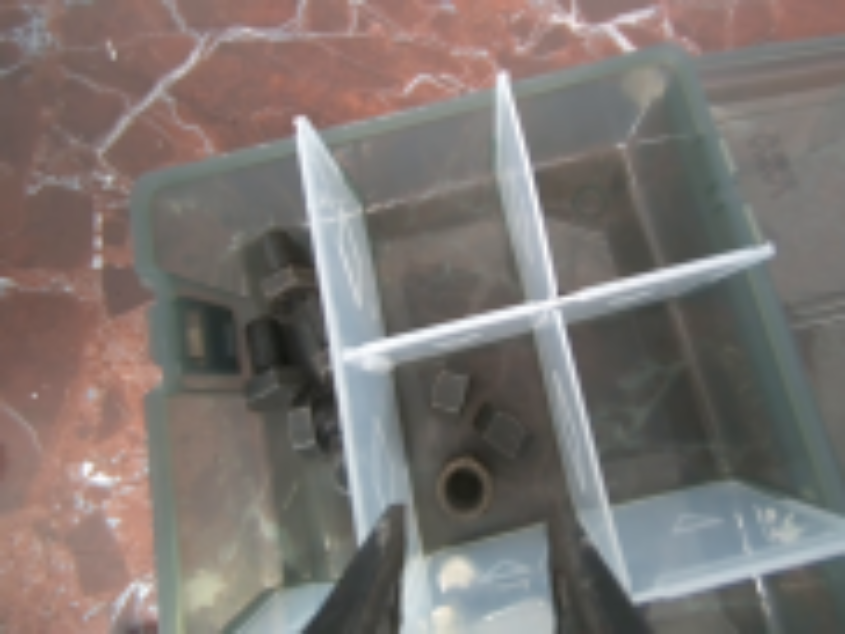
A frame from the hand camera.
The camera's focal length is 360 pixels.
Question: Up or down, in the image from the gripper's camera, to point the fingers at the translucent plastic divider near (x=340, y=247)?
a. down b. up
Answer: b. up

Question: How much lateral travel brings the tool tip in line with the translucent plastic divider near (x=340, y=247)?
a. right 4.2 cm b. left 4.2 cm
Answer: b. left 4.2 cm

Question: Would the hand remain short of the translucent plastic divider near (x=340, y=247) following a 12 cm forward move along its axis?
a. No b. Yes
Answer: a. No

